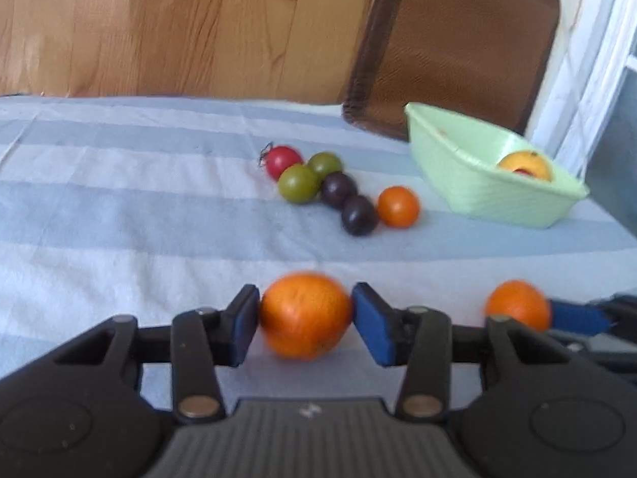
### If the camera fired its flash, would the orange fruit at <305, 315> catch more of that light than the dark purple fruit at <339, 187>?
yes

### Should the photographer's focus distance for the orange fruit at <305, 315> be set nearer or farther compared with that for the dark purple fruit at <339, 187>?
nearer

